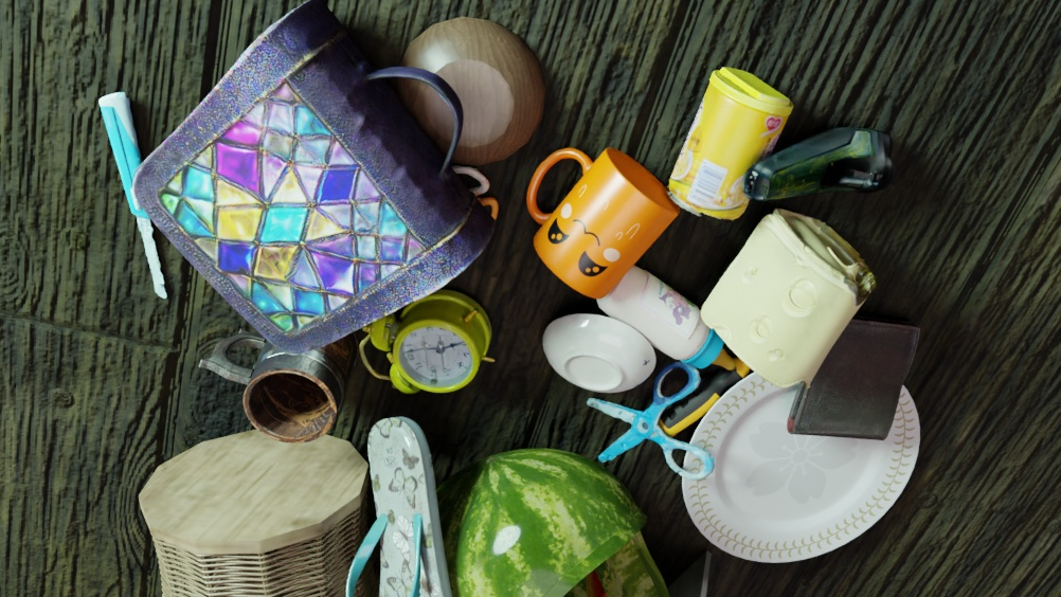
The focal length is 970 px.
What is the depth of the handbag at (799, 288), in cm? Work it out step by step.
Endpoints: (833, 230), (743, 361)
Physical size ≈ 13.4 cm
Apparent size = √((833 − 743)² + (361 − 230)²) = 159 px
Depth = focal length × physical size ÷ apparent size = 970 × 13.4 ÷ 159 = 81.7 cm
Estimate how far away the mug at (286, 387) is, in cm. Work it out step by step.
Endpoints: (199, 366), (350, 366)
Physical size ≈ 12.8 cm
Apparent size = 350 − 199 = 151 px
Depth = focal length × physical size ÷ apparent size = 970 × 12.8 ÷ 151 = 82.2 cm
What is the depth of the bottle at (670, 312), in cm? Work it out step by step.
Endpoints: (619, 282), (743, 367)
Physical size ≈ 13.2 cm
Apparent size = √((743 − 619)² + (367 − 282)²) = 150 px
Depth = focal length × physical size ÷ apparent size = 970 × 13.2 ÷ 150 = 85.4 cm
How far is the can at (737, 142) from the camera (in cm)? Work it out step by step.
Endpoints: (757, 77), (695, 215)
Physical size ≈ 11.9 cm
Apparent size = √((757 − 695)² + (215 − 77)²) = 151 px
Depth = focal length × physical size ÷ apparent size = 970 × 11.9 ÷ 151 = 76.4 cm
